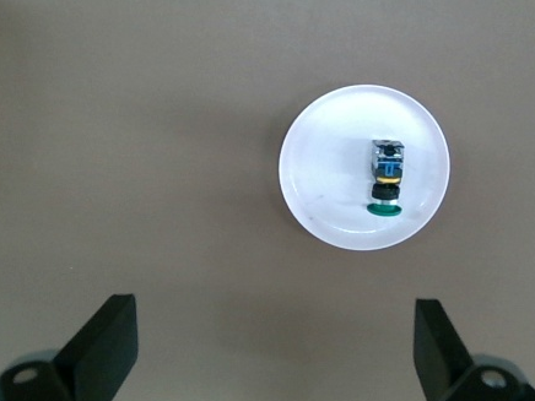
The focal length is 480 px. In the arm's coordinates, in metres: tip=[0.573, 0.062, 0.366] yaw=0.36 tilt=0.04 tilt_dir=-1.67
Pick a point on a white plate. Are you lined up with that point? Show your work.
White plate: pixel (325, 152)
Spot straight below the gripper: (303, 142)
Gap right in the picture ≈ 0.025 m
Gap up in the picture ≈ -0.013 m
Picture right, in the arm's axes = (cos(yaw), sin(yaw)) = (cos(0.36), sin(0.36)) = (0.936, 0.352)
Picture up, in the arm's axes = (-sin(yaw), cos(yaw)) = (-0.352, 0.936)
Move = gap right · picture right + gap up · picture up = 0.025 · (0.936, 0.352) + (-0.013) · (-0.352, 0.936) = (0.028, -0.003) m
Goal = tip + move = (0.573, 0.062) + (0.028, -0.003) = (0.601, 0.059) m
Length of the move = √(0.028² + (-0.003)²) = 0.028 m
Lined up (within 0.02 m)? 0.028 ≥ 0.02, so no
